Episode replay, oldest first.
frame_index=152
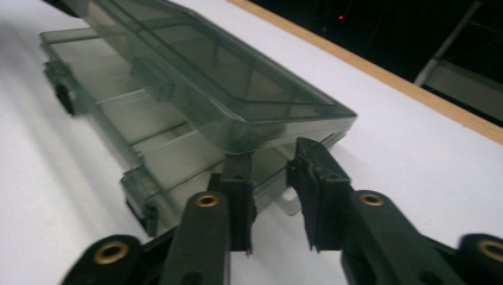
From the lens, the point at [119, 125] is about 6.3 inches away.
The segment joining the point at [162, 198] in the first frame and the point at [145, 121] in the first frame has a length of 3.8 inches.
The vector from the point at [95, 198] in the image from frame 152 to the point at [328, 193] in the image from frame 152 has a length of 5.4 inches.
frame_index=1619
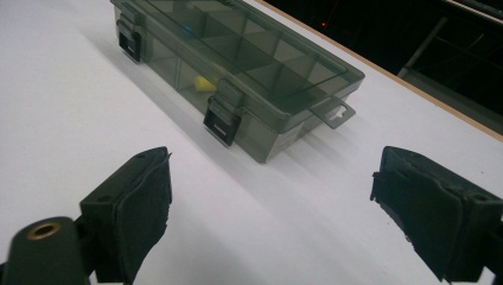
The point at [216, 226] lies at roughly 5.4 inches from the camera.
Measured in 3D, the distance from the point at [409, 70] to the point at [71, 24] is 66.7 inches.
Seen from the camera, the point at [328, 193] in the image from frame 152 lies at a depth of 2.9 inches.
